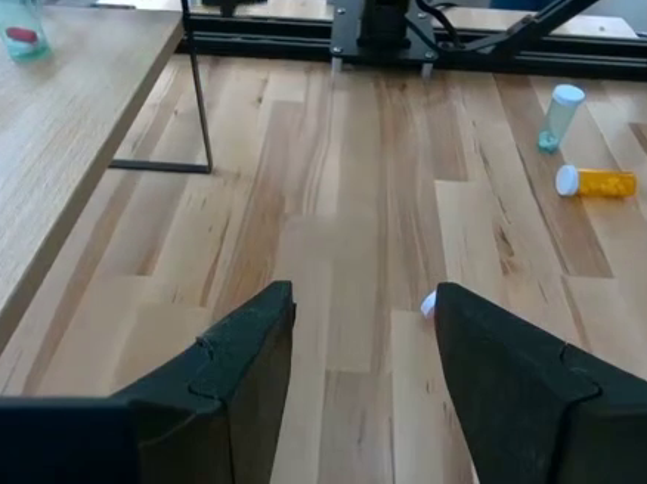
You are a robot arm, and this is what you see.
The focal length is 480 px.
<question>So is the bottle at (567, 93) left of the fingers, or right of them?</question>
<answer>Right</answer>
<question>Along the approach vector, what's the offset from the TCP to the bottle at (567, 93)? A rough figure will do.</question>
<answer>Around 35 cm</answer>
<question>How far vertically does the bottle at (567, 93) sit from the gripper's forward line, in the gripper's own frame? A rough figure will do.</question>
<answer>Up: 2 cm</answer>
